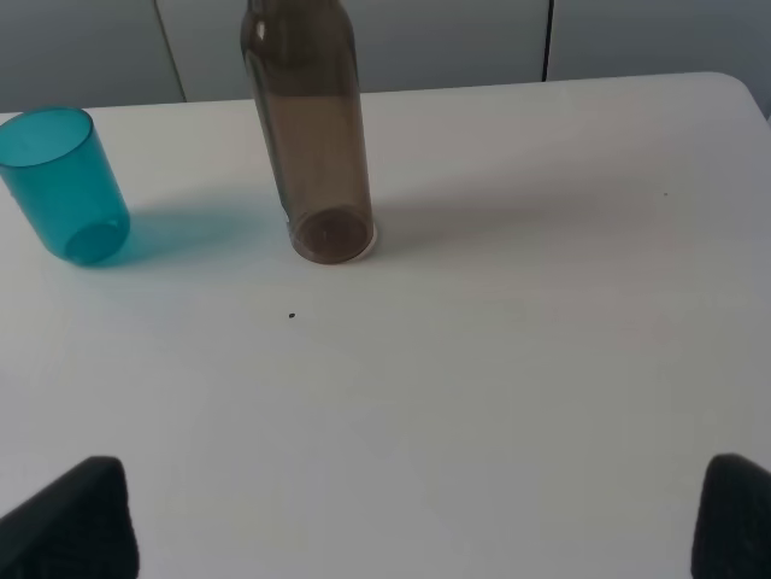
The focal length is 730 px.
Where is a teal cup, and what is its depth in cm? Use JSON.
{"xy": [64, 183], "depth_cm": 49.3}
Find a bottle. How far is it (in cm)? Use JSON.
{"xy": [316, 134], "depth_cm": 45.1}
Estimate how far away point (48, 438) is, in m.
0.439
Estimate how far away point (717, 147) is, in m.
0.588
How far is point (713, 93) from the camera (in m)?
0.640
